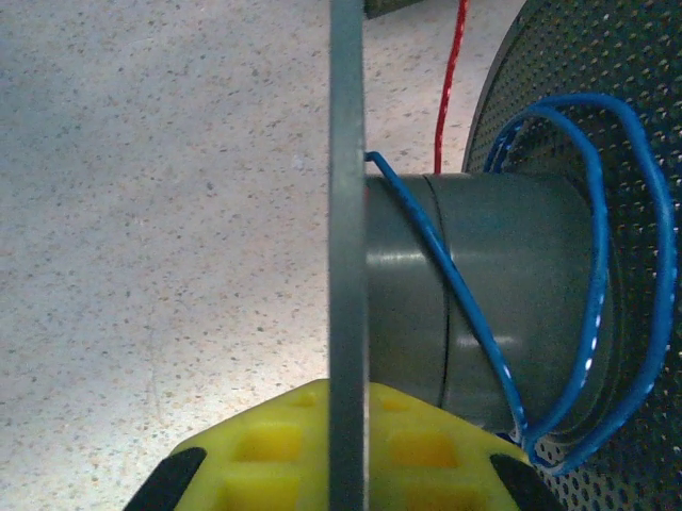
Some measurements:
How much distance separates the camera from point [109, 106], in meters? Answer: ~0.292 meters
between point [568, 183] and point [382, 91] which is further from camera Answer: point [382, 91]
Say the depth of point [294, 404]. I need it in meters. Answer: ~0.080 meters
Tell me the distance from the camera to point [1, 191]. I need it in meters. Answer: ~0.295 meters
In this picture, how far from the camera is point [20, 410], in meters? Answer: ~0.293 meters
what is distance of point [653, 21] to the camera
I need it in meters. Answer: ~0.097 meters
What's the distance between point [20, 410] and point [1, 191], in meters? Answer: ~0.158 meters
